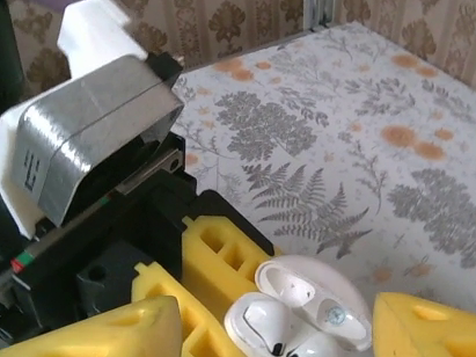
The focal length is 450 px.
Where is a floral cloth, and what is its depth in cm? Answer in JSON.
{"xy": [375, 167], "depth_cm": 50.6}
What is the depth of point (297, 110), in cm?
59.2
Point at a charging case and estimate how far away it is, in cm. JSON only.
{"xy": [323, 303], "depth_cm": 16.3}
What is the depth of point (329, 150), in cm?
53.1
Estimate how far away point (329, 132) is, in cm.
55.4
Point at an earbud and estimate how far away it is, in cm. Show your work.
Pixel: (266, 317)
Edges: (256, 301), (286, 340)
Size in the image = sqrt((286 - 256)^2 + (340 - 301)^2) = 49 px
Physical size: about 1.7 cm
Depth = focal length * physical size / size in the image = 450 * 1.7 / 49 = 15.6 cm
